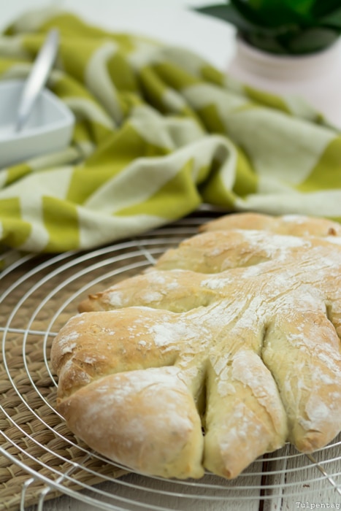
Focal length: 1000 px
**Question:** How far away from the viewer does the metal spoon sit, in mm?
**Answer:** 877 millimeters

**Question:** How far into the scene is the surface at x=106, y=436, counting from the camera, in mm?
**Answer:** 582 millimeters

**Question:** Which one is more distant from the lens: the surface at x=187, y=314 or the surface at x=277, y=58?
**Answer:** The surface at x=277, y=58

**Question:** Can you tell how far the surface at x=210, y=369 is from the camera, in mm?
**Answer:** 607 millimeters

